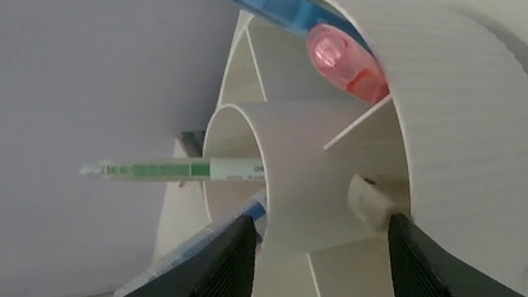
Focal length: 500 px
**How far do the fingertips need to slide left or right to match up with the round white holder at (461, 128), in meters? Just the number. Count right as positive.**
0.043

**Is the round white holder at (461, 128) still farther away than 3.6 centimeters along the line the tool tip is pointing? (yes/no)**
no

